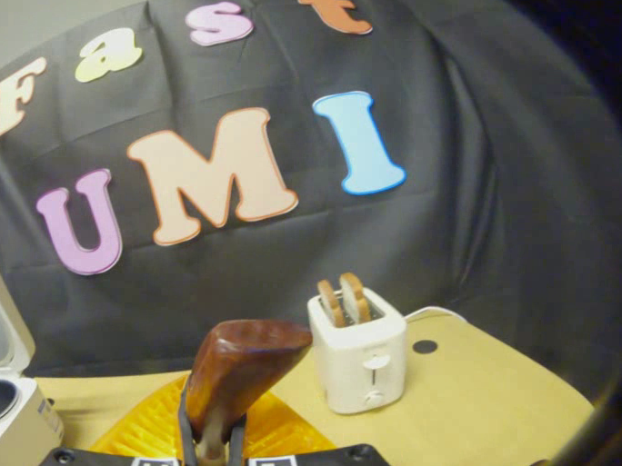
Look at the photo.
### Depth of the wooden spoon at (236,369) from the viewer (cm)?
About 6.7 cm.

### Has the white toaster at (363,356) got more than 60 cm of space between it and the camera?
No.

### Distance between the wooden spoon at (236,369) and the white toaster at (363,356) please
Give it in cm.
About 32.2 cm.

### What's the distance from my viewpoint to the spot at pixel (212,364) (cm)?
About 6.7 cm.

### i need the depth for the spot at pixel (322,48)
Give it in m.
About 0.687 m.

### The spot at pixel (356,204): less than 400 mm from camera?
No.

